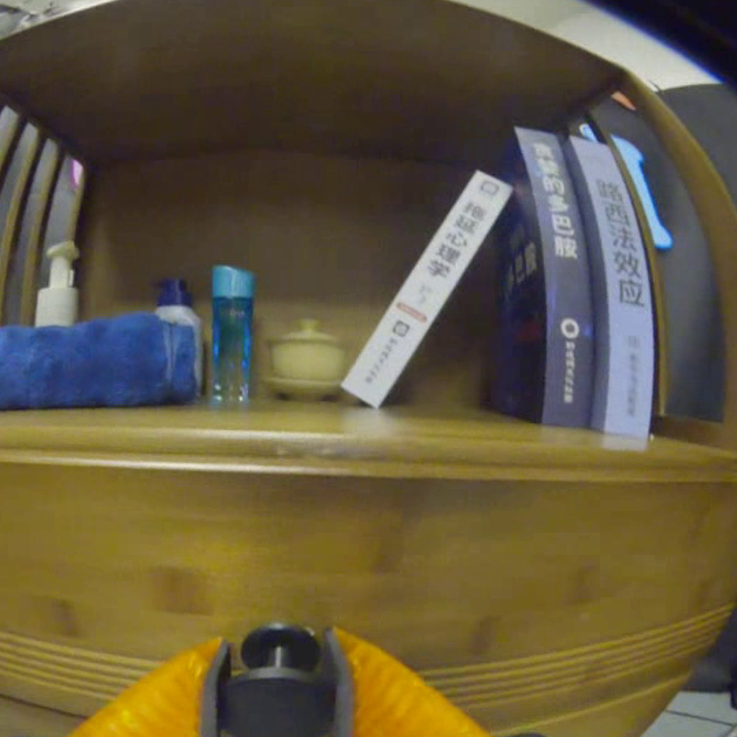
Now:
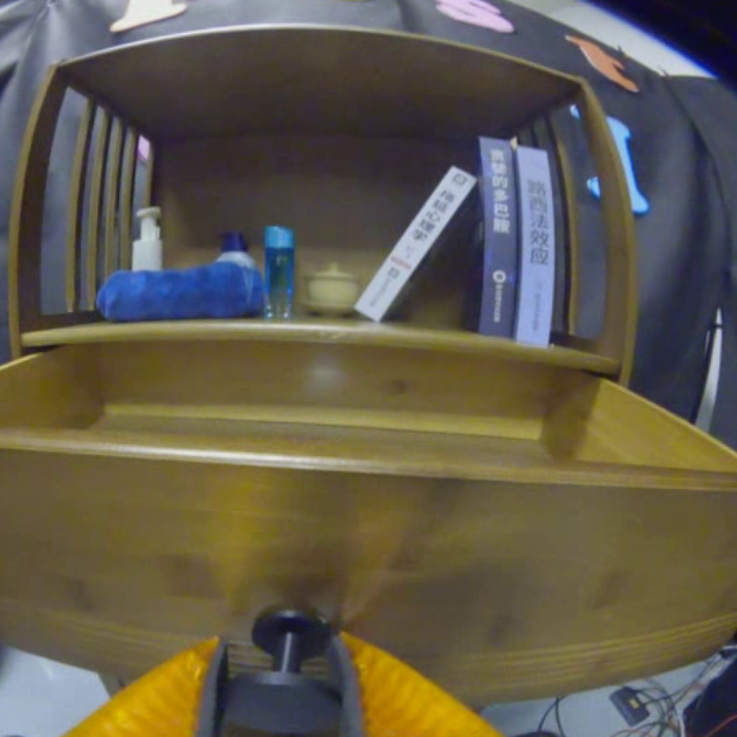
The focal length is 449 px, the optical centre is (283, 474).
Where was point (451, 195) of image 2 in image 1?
[480, 209]
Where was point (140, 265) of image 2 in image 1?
[38, 322]
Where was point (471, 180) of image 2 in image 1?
[506, 188]
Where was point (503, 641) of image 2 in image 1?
moved
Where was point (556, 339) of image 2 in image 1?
[657, 427]
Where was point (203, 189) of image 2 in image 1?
[146, 226]
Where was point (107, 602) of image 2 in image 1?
moved
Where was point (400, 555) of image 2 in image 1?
moved
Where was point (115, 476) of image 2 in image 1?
moved
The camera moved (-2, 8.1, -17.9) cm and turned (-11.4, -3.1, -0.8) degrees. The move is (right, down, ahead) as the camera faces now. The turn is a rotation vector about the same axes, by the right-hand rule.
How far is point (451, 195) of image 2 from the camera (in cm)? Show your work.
Same point in image 1: (480, 209)
Lens distortion: too large to triangulate
Estimated depth ≈ 37.9 cm
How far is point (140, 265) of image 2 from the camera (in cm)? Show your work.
Same point in image 1: (38, 322)
Lens distortion: too large to triangulate
Estimated depth ≈ 52.4 cm
